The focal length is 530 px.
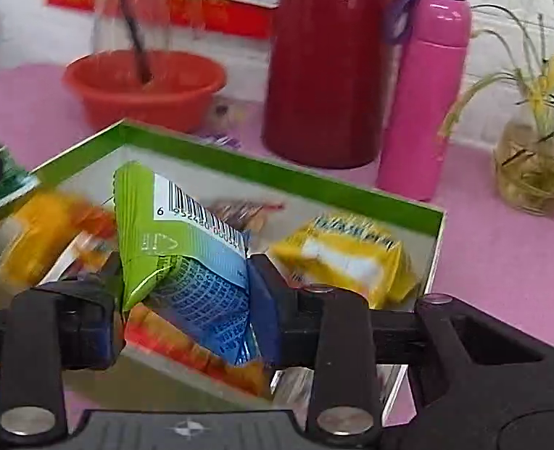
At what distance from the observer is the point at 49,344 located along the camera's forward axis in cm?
7.5

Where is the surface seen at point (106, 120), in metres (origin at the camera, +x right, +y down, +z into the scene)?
(-0.177, -0.108, 0.538)

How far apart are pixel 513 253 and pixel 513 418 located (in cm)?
43.6

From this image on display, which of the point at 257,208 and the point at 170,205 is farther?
the point at 257,208

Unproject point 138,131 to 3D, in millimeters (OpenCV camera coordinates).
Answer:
(-115, -77, 434)

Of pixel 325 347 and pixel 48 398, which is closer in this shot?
pixel 48 398

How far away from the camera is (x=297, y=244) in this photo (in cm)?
34.0

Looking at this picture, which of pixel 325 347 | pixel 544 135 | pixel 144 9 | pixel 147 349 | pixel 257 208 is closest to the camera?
pixel 325 347

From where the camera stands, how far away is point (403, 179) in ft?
1.674

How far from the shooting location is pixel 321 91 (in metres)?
0.530

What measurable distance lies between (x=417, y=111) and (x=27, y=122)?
0.428 m

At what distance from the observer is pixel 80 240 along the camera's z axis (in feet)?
1.032

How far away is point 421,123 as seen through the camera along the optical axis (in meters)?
0.473

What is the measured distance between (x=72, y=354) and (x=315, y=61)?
471 mm

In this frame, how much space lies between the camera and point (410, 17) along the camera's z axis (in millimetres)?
434

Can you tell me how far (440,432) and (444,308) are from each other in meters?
0.042

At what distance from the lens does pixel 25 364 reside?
69 millimetres

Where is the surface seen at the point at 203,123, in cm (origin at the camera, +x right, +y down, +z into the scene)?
(-8.4, -11.7, 61.2)

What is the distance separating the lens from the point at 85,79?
563 millimetres

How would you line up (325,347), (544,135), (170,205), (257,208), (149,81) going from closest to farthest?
1. (325,347)
2. (170,205)
3. (257,208)
4. (544,135)
5. (149,81)

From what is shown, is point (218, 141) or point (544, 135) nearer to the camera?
point (544, 135)

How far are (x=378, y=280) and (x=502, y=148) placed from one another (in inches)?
11.08

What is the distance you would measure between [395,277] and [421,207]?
0.059m
